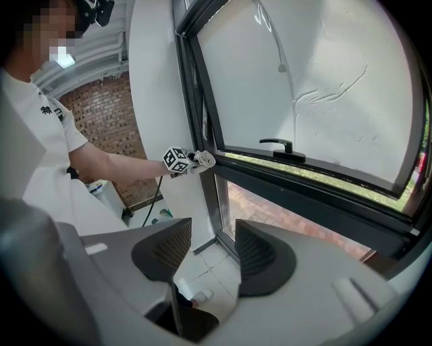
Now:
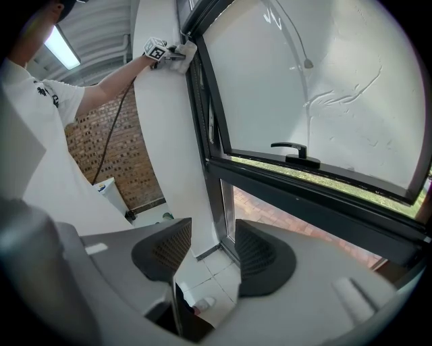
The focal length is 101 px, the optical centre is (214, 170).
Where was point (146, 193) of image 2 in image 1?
[143, 191]
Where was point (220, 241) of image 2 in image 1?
[216, 235]
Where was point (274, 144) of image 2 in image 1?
[262, 140]
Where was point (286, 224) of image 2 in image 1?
[280, 218]
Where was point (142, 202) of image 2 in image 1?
[138, 199]
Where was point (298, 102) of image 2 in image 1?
[284, 101]
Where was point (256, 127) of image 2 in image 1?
[246, 124]
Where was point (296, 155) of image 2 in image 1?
[283, 150]
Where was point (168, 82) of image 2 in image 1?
[163, 82]
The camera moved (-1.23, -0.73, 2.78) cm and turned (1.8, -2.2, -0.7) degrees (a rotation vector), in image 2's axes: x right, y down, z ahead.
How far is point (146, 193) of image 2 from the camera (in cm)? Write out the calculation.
In image 1: (143, 191)
Lens distortion: too large to triangulate
Estimated depth ≈ 148.9 cm
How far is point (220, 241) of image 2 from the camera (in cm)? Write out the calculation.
In image 1: (216, 235)
Lens distortion: too large to triangulate
Estimated depth ≈ 82.8 cm
